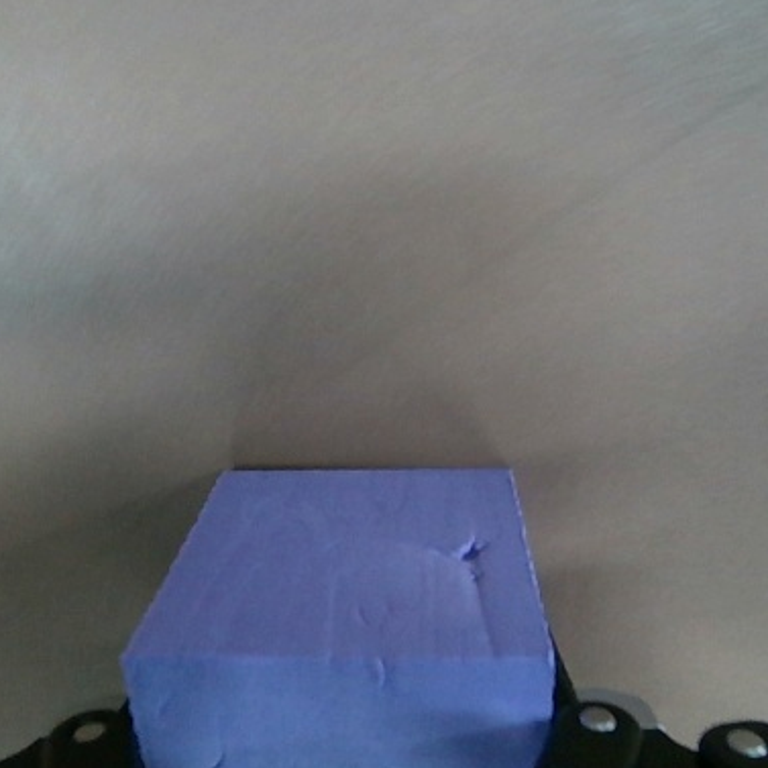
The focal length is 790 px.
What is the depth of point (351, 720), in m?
0.105
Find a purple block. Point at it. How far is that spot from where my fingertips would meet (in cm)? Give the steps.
Where the fingertips would meet: pixel (364, 644), depth ≈ 16.4 cm
Purple block: pixel (337, 661), depth ≈ 10.3 cm
Forward = object depth - fingertip depth = 10.3 - 16.4 = -6.1 cm
Right of the fingertips ≈ 0.0 cm
Down from the fingertips ≈ -2.0 cm
Total distance = sqrt(forward^2 + right^2 + down^2) = sqrt((-6.1)^2 + 0.0^2 + (-2.0)^2) = 6.4 cm
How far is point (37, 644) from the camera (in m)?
0.182
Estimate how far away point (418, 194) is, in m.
0.145
